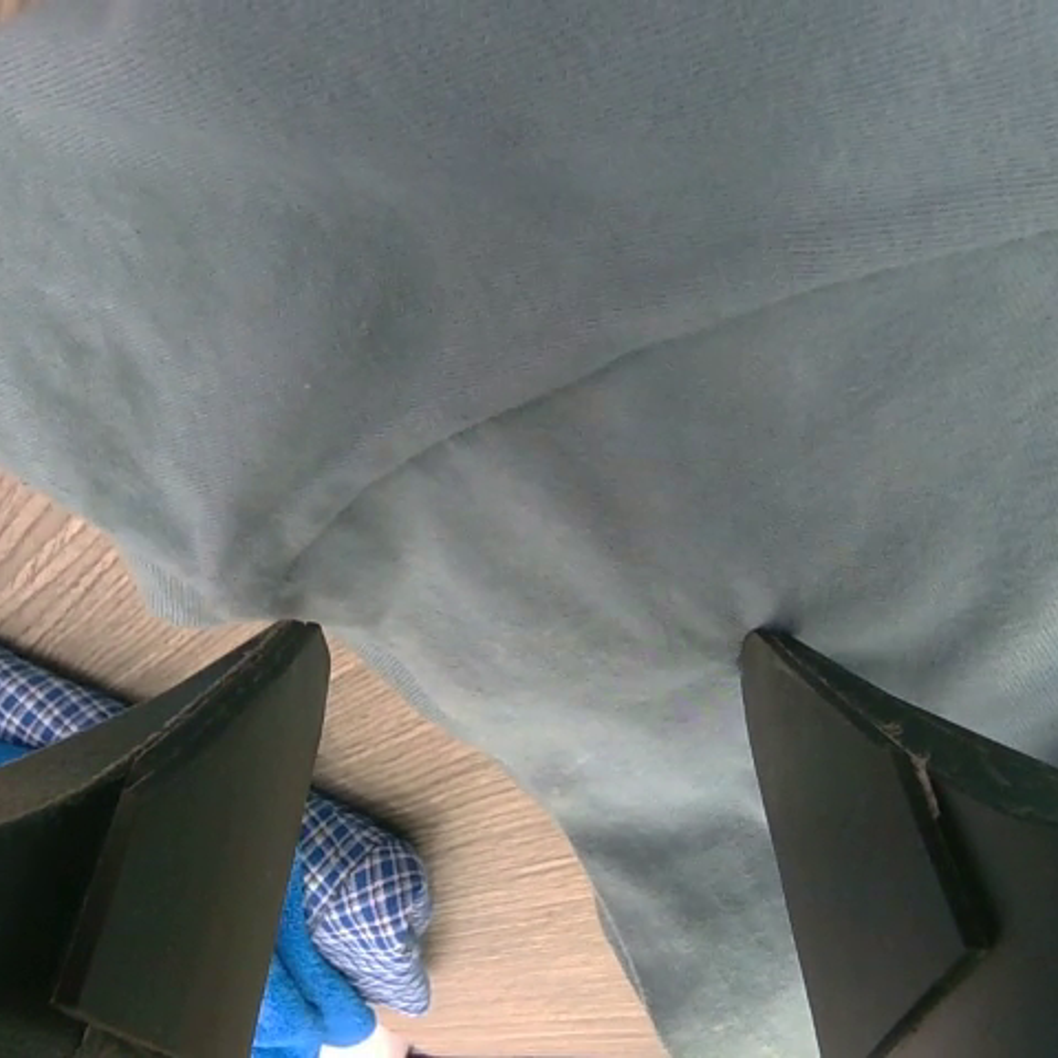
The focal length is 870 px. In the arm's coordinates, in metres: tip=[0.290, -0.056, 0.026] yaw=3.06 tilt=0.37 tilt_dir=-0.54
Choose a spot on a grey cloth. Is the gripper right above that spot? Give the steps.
Grey cloth: at (543, 347)
Where the gripper would land: (539, 626)
Offset right in the picture: about 0.001 m
Offset up in the picture: about 0.054 m
Picture right, in the arm's axes = (cos(yaw), sin(yaw)) = (cos(3.06), sin(3.06)) = (-0.997, 0.082)
Picture up, in the arm's axes = (-sin(yaw), cos(yaw)) = (-0.082, -0.997)
Move = offset right * picture right + offset up * picture up = 0.001 * (-0.997, 0.082) + 0.054 * (-0.082, -0.997) = (-0.005, -0.054) m
Goal = tip + move = (0.290, -0.056) + (-0.005, -0.054) = (0.285, -0.110) m
Distance to move = sqrt((-0.005)^2 + (-0.054)^2) = 0.054 m
Lined up (within 0.02 m)? 0.054 >= 0.02, so no
